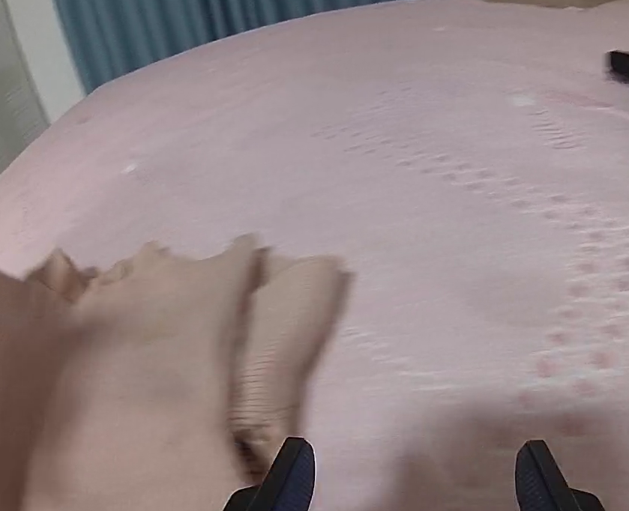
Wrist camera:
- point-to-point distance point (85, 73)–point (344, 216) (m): 2.435
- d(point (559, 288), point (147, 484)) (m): 0.282
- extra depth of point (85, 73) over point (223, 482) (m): 1.971
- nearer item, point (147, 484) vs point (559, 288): point (147, 484)
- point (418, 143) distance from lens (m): 0.485
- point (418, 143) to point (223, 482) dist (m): 0.392
